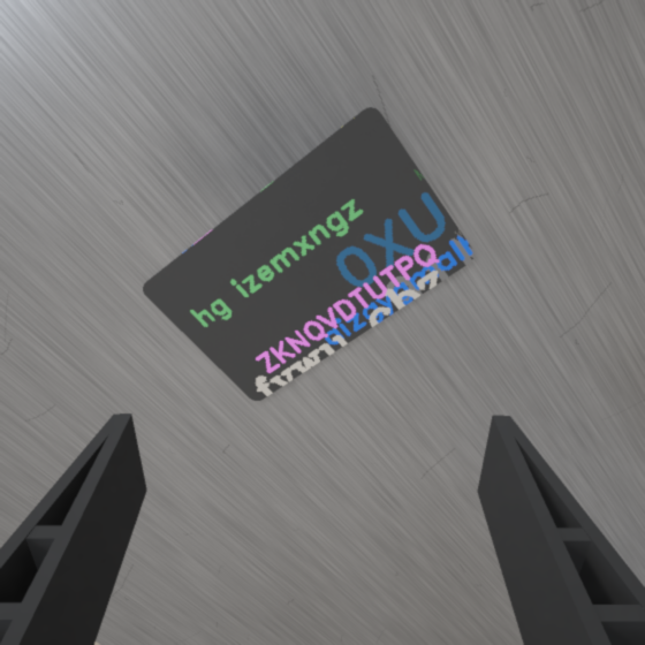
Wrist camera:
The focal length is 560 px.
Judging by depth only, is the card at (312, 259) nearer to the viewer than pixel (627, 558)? yes
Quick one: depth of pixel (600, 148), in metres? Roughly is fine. 0.15 metres or so.
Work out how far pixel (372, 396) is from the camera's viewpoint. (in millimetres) Estimated at 190 millimetres.
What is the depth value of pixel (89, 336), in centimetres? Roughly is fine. Looks like 18 centimetres.
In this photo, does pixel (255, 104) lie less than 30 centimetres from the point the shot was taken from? yes
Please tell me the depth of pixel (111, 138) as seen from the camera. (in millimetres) It's about 149 millimetres away.
